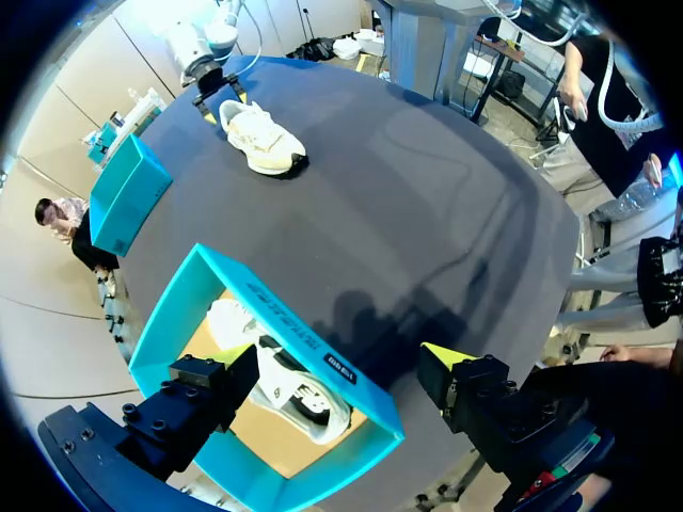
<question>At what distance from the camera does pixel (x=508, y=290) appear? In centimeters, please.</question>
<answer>34.5</answer>
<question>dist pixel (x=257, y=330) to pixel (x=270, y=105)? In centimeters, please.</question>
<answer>61.5</answer>
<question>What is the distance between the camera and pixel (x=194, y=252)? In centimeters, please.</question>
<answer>27.6</answer>
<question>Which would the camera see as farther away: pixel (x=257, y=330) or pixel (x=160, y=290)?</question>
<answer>pixel (x=160, y=290)</answer>
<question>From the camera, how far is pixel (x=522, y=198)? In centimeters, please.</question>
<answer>38.4</answer>
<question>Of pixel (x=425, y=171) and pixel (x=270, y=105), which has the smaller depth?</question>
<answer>pixel (x=425, y=171)</answer>
